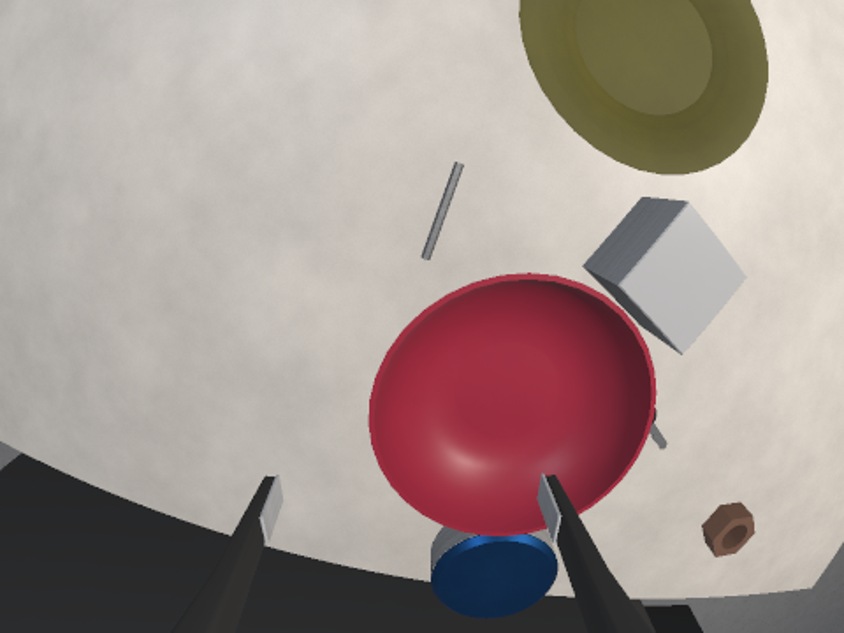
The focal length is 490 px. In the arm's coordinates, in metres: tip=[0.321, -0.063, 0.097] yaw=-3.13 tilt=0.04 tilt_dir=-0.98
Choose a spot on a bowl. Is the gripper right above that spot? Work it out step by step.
Bowl: pixel (510, 401)
Where the gripper would land: (414, 364)
Error right in the picture ≈ 0.057 m
Error up in the picture ≈ -0.029 m
Picture right, in the arm's axes = (cos(yaw), sin(yaw)) = (cos(-3.13), sin(-3.13)) = (-1.000, -0.012)
Picture up, in the arm's axes = (-sin(yaw), cos(yaw)) = (0.012, -1.000)
Move = error right × picture right + error up × picture up = 0.057 × (-1.000, -0.012) + (-0.029) × (0.012, -1.000) = (-0.057, 0.028) m
Target = tip + move = (0.321, -0.063) + (-0.057, 0.028) = (0.264, -0.035) m
Length of the move = √((-0.057)² + 0.028²) = 0.064 m
Lined up (within 0.02 m)? 0.064 ≥ 0.02, so no
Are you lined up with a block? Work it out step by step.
Block: pixel (667, 269)
Where the gripper would land: (414, 364)
Error right in the picture ≈ 0.119 m
Error up in the picture ≈ 0.061 m
Picture right, in the arm's axes = (cos(yaw), sin(yaw)) = (cos(-3.13), sin(-3.13)) = (-1.000, -0.012)
Picture up, in the arm's axes = (-sin(yaw), cos(yaw)) = (0.012, -1.000)
Move = error right × picture right + error up × picture up = 0.119 × (-1.000, -0.012) + 0.061 × (0.012, -1.000) = (-0.118, -0.062) m
Target = tip + move = (0.321, -0.063) + (-0.118, -0.062) = (0.203, -0.125) m
Length of the move = √((-0.118)² + (-0.062)²) = 0.133 m
Lined up (within 0.02 m)? 0.133 ≥ 0.02, so no
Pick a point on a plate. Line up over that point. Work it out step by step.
Plate: pixel (651, 76)
Where the gripper would land: (414, 364)
Error right in the picture ≈ 0.133 m
Error up in the picture ≈ 0.163 m
Picture right, in the arm's axes = (cos(yaw), sin(yaw)) = (cos(-3.13), sin(-3.13)) = (-1.000, -0.012)
Picture up, in the arm's axes = (-sin(yaw), cos(yaw)) = (0.012, -1.000)
Move = error right × picture right + error up × picture up = 0.133 × (-1.000, -0.012) + 0.163 × (0.012, -1.000) = (-0.131, -0.165) m
Target = tip + move = (0.321, -0.063) + (-0.131, -0.165) = (0.190, -0.228) m
Length of the move = √((-0.131)² + (-0.165)²) = 0.211 m
Lined up before moving (within 0.02 m)? 0.211 ≥ 0.02, so no
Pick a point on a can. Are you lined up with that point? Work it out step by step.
Can: pixel (491, 572)
Where the gripper would land: (414, 364)
Error right in the picture ≈ 0.049 m
Error up in the picture ≈ -0.138 m
Picture right, in the arm's axes = (cos(yaw), sin(yaw)) = (cos(-3.13), sin(-3.13)) = (-1.000, -0.012)
Picture up, in the arm's axes = (-sin(yaw), cos(yaw)) = (0.012, -1.000)
Move = error right × picture right + error up × picture up = 0.049 × (-1.000, -0.012) + (-0.138) × (0.012, -1.000) = (-0.051, 0.137) m
Target = tip + move = (0.321, -0.063) + (-0.051, 0.137) = (0.270, 0.074) m
Length of the move = √((-0.051)² + 0.137²) = 0.146 m
Lined up (within 0.02 m)? 0.146 ≥ 0.02, so no
